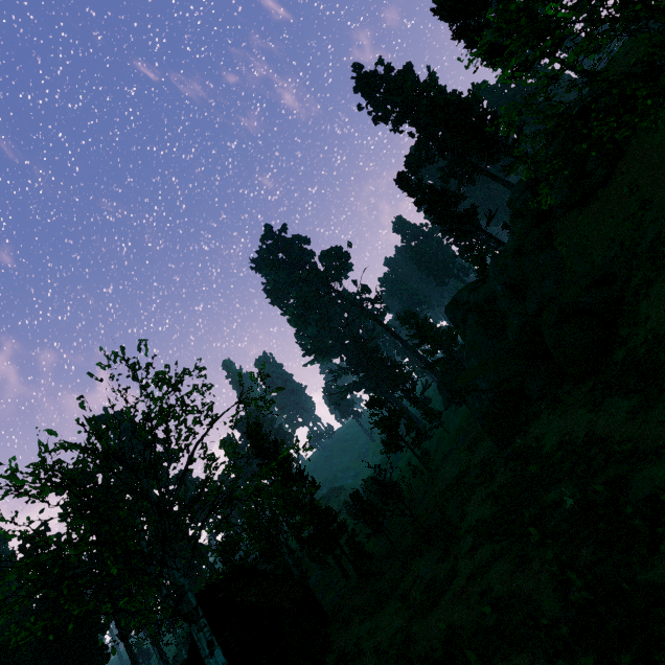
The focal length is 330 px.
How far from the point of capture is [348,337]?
259 ft

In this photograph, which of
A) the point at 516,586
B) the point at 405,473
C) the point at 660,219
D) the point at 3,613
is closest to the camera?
the point at 516,586

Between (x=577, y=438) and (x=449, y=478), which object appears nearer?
(x=577, y=438)

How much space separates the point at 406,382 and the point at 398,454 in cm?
1983

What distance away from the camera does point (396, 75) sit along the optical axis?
5736cm

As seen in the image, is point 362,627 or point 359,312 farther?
point 359,312

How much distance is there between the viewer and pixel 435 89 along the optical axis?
52.9 meters

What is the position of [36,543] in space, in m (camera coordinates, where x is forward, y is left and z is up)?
(57.93, 51.24, -36.47)

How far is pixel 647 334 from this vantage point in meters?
13.5

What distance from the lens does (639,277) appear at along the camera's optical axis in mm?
15977

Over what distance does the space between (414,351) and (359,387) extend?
14467 millimetres

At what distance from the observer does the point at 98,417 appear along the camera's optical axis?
7661 cm

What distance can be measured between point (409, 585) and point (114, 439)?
78.3 metres

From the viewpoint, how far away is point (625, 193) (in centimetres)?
1971

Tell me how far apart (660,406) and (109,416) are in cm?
2113

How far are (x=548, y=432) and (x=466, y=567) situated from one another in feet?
27.4

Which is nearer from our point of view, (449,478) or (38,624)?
(38,624)

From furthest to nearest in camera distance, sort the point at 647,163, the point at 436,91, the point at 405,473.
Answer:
the point at 405,473, the point at 436,91, the point at 647,163

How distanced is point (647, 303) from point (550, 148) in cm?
1558

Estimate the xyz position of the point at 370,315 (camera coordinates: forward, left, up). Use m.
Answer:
(66.43, -7.58, 3.38)

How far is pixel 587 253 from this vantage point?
23.0 meters

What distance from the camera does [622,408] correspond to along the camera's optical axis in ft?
39.7

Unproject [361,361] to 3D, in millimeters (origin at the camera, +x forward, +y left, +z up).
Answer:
(71952, -6187, -6236)
